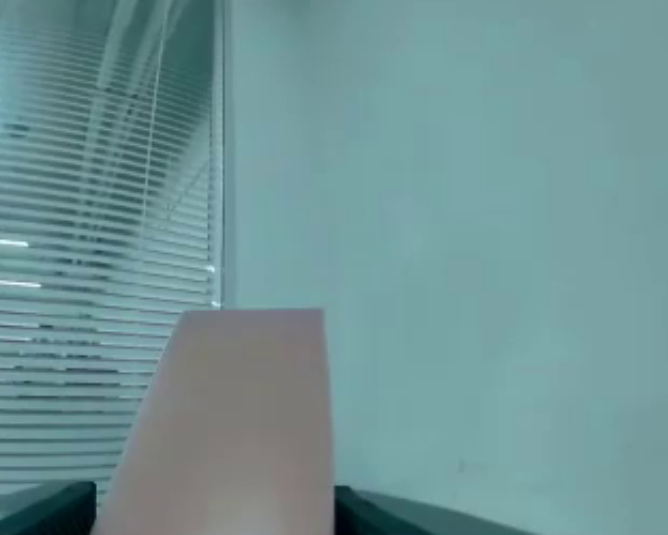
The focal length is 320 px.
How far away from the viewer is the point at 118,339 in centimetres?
45.4

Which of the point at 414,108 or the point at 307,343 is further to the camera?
the point at 414,108

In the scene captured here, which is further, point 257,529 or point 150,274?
point 150,274

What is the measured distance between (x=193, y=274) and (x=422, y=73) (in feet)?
2.142

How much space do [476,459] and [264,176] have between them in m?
0.688

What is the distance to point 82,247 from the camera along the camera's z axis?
44.6 cm

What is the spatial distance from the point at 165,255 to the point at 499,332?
598 millimetres

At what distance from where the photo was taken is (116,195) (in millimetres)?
517

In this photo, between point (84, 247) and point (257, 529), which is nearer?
point (257, 529)

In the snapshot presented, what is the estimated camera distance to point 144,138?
59.2cm

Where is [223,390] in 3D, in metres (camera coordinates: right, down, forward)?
(-0.031, 0.036, 0.086)

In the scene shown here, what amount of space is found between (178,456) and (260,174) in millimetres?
717

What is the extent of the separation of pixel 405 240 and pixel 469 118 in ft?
0.856

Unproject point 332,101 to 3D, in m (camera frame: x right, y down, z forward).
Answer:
(0.017, -0.455, 0.901)

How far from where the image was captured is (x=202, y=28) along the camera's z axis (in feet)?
2.684

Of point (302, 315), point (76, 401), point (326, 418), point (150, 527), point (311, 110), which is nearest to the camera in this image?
point (150, 527)

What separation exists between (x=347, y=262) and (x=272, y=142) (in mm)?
339

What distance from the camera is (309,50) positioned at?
1.011m

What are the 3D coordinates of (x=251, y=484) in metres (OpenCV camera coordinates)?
(-0.017, 0.053, 0.067)

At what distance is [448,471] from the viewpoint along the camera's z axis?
0.523 meters

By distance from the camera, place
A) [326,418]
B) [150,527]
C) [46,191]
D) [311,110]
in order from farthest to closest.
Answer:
[311,110] > [46,191] > [326,418] > [150,527]

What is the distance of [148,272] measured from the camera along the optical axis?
52.9 cm

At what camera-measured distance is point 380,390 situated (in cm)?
65.5
